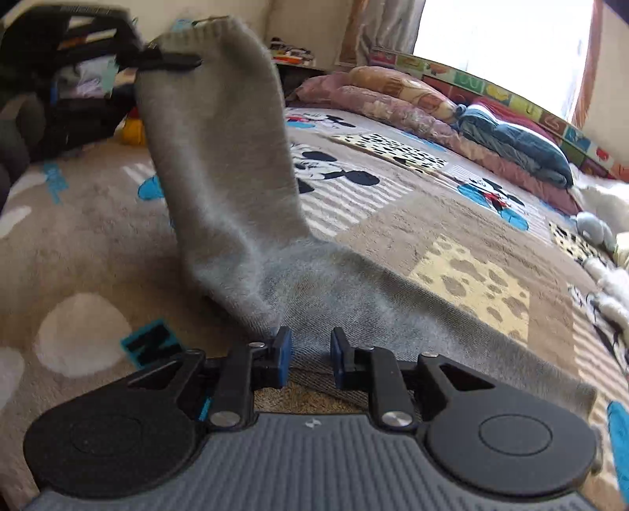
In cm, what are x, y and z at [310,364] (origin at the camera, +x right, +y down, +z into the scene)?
(0.0, 5.3, 15.2)

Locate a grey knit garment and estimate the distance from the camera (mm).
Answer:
[220, 165], 194 mm

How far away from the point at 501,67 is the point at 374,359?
1913mm

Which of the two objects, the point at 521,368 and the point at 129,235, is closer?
the point at 521,368

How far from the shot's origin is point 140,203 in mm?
272

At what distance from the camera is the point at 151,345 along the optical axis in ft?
0.506

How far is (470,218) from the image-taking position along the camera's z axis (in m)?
0.422

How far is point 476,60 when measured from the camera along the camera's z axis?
3.931 feet

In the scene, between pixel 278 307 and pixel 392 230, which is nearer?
pixel 278 307

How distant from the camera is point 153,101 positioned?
0.484 feet

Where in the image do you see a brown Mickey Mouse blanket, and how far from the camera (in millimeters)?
[452,220], 397 millimeters

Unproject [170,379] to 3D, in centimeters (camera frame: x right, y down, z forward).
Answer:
(-4.2, 3.4, 7.6)

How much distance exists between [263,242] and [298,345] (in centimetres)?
9.5

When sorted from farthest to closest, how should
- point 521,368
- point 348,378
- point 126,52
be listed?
point 521,368 > point 126,52 > point 348,378

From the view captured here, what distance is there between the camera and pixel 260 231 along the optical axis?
0.220 m

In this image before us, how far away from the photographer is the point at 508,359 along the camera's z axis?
0.581 ft

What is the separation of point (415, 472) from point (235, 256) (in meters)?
0.169

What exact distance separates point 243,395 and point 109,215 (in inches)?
10.76

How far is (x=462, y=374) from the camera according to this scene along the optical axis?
0.074 meters
